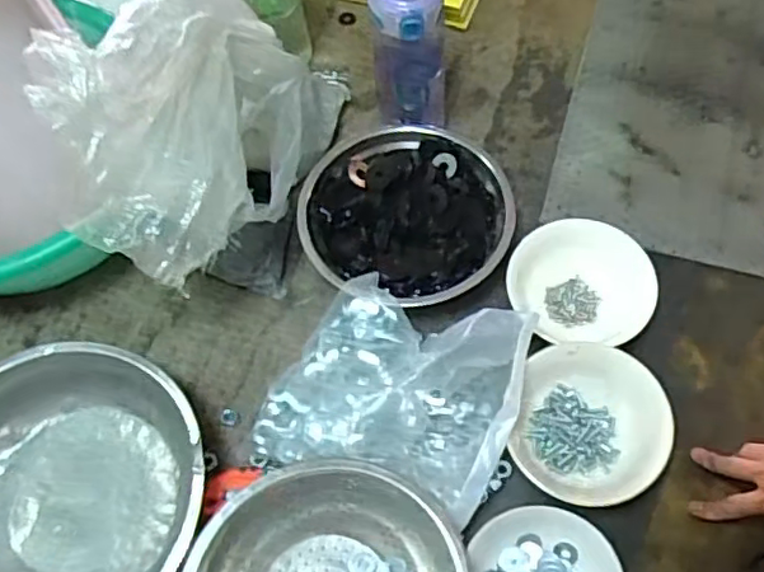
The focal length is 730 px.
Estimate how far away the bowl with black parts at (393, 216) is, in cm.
76.1
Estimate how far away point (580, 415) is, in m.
0.628
